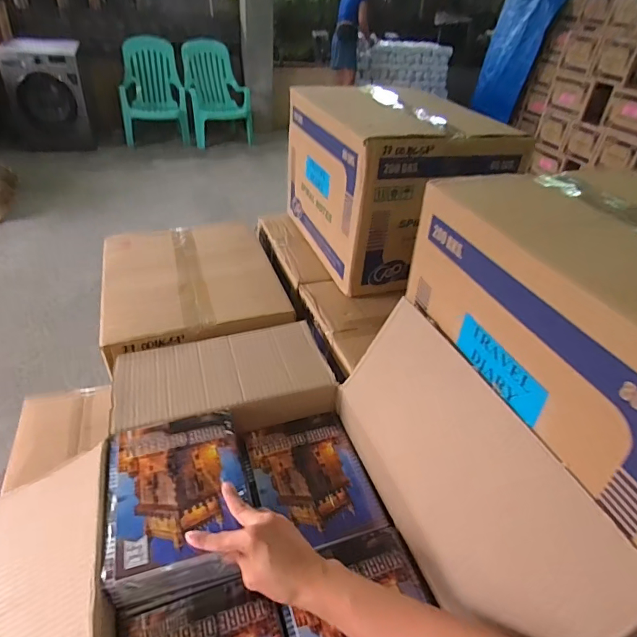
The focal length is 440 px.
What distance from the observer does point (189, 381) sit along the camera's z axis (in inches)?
27.36

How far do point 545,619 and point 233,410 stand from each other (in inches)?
17.17

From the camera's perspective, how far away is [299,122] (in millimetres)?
999

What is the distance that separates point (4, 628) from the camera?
45.6 cm

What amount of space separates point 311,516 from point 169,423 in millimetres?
231

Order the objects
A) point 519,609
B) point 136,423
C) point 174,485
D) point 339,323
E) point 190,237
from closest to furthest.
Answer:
point 519,609 → point 174,485 → point 136,423 → point 339,323 → point 190,237

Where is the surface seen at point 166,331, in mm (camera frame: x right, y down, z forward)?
(-274, 24, 800)

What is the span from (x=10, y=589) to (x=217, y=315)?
0.48m

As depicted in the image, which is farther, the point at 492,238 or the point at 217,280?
the point at 217,280

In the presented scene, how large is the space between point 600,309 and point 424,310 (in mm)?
276

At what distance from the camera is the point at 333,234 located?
903mm

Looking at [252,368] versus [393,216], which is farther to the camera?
[393,216]

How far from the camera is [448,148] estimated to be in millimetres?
764

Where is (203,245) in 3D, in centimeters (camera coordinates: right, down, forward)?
(-27.4, -17.5, 106.1)

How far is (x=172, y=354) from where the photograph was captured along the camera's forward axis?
2.469 feet

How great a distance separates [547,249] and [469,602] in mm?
417

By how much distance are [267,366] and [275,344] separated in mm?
60

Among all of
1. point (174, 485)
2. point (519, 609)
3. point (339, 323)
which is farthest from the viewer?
point (339, 323)

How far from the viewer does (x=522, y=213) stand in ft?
1.96

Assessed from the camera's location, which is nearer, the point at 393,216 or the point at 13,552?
the point at 13,552

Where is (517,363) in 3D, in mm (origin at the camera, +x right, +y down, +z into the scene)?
(198, 45, 441)

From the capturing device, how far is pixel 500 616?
0.42 meters

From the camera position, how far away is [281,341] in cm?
77.9
